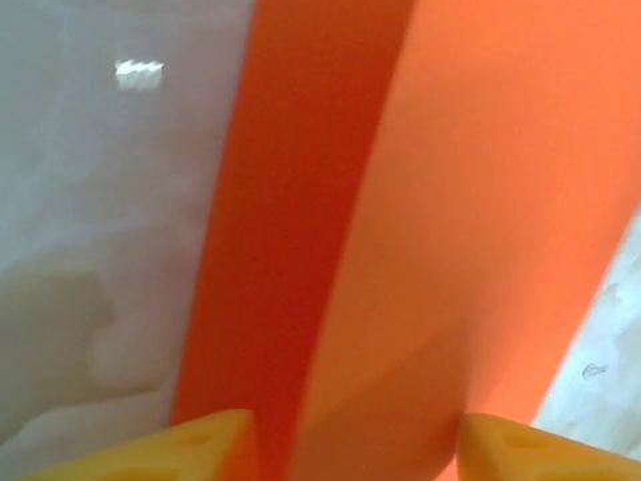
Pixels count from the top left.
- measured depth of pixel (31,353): 78mm
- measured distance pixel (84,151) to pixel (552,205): 77mm
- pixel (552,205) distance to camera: 93mm
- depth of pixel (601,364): 164mm
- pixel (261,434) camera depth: 77mm
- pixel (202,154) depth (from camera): 81mm
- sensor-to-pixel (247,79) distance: 78mm
